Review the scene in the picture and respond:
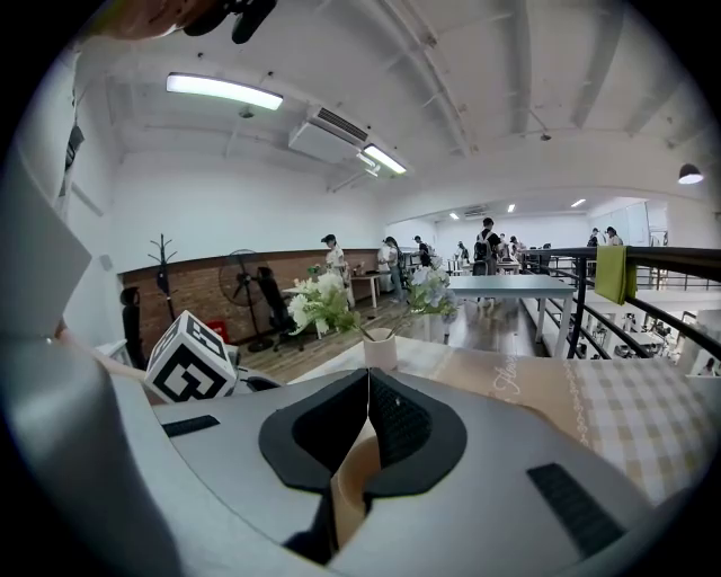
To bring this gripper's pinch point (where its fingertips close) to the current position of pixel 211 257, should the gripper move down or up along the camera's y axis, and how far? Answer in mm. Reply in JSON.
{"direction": "up", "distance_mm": 476}

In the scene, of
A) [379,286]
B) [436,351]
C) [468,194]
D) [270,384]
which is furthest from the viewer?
[379,286]

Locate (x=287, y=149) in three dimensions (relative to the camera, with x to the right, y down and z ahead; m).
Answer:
(-1.360, -2.309, 2.239)

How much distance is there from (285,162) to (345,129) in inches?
59.41

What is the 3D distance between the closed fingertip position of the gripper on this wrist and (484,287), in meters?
1.351

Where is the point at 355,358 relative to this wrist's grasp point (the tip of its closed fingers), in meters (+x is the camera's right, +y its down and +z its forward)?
(-0.032, 0.159, 0.370)

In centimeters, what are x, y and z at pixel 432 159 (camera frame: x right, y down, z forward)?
(148.2, -299.7, 332.4)

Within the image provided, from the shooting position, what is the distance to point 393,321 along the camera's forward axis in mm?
2764

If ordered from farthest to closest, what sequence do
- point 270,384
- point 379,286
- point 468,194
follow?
1. point 379,286
2. point 468,194
3. point 270,384

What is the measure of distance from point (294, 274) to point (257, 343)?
1322 millimetres

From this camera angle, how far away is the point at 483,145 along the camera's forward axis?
8.482 ft

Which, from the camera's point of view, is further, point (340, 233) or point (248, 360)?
point (340, 233)

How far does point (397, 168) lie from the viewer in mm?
2860

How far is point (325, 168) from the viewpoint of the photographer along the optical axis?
122.67 inches

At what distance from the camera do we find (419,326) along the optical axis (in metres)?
2.452

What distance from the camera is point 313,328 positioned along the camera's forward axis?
2.701m

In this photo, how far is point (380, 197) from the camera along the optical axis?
4.546m

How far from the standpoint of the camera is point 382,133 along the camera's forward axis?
2454 mm

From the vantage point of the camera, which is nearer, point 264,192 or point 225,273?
point 225,273

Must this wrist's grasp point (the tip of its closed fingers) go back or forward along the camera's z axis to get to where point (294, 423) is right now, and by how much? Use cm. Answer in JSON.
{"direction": "back", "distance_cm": 5.0}

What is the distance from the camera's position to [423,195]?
3834mm

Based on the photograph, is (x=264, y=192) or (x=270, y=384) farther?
(x=264, y=192)

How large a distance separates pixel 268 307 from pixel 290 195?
203.0 cm

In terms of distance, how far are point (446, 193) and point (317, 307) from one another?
4290mm

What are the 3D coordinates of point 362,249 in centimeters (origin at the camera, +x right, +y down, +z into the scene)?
(-16.7, -93.4, 420.8)

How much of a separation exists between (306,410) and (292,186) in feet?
11.810

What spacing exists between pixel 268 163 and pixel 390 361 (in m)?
3.566
